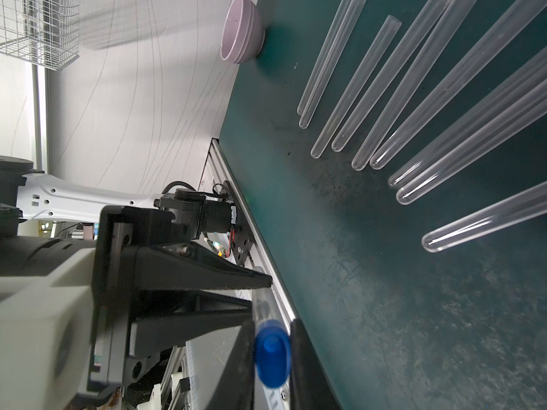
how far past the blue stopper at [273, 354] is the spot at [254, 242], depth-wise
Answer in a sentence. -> The depth offset of the spot at [254, 242] relative to the blue stopper at [273, 354] is 33.0 cm.
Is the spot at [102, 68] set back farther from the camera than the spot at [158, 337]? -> Yep.
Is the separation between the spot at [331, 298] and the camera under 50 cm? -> Yep.
